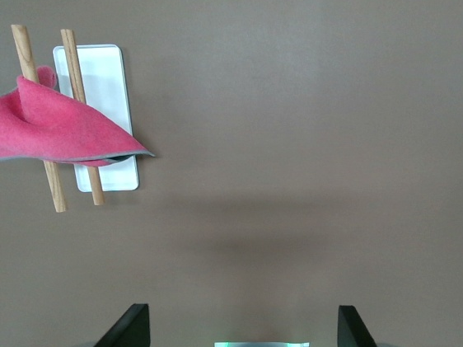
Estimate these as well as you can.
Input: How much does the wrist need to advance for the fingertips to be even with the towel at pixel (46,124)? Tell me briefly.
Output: Something like 245 mm.
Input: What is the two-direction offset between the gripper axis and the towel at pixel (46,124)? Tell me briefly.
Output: 266 mm left and 123 mm up.
